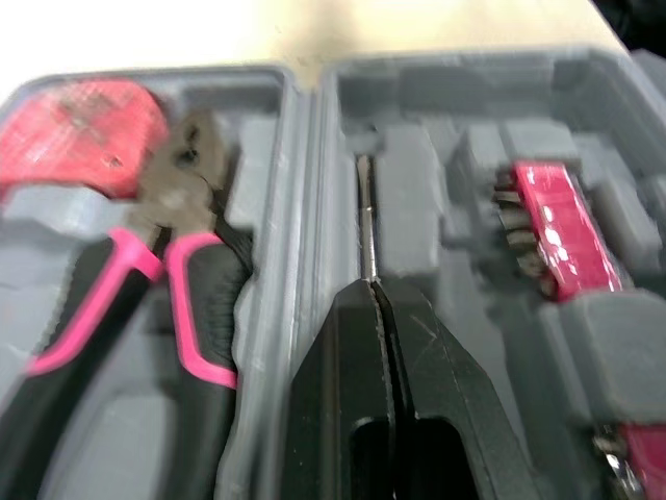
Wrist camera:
(1) What's the spatial distance between the spot at pixel (x=500, y=201) and the spot at pixel (x=462, y=285)?
A. 1.6cm
B. 3.0cm
C. 5.7cm
Solution: B.
(2) What is the distance between the camera and the spot at pixel (x=120, y=147)?
A. 14.1cm
B. 29.7cm
Solution: A.
(3) If I'm looking through this camera, how far away is the spot at pixel (x=493, y=151)?
A. 13.4cm
B. 4.9cm
C. 8.0cm
D. 2.9cm
Solution: A.
(4) How distant is the spot at pixel (x=410, y=204) from the spot at pixel (x=493, y=151)?
A. 7.3cm
B. 0.9cm
C. 1.8cm
D. 3.6cm
Solution: D.
(5) please estimate depth for the spot at pixel (x=500, y=201)
A. 7.1cm
B. 2.3cm
C. 12.4cm
D. 4.1cm
Solution: C.
(6) How far back from the lens is the spot at pixel (x=246, y=177)?
A. 9.2cm
B. 13.2cm
Solution: B.
(7) What is the distance between the camera and the spot at pixel (x=410, y=204)?
A. 12.3cm
B. 5.7cm
Solution: A.
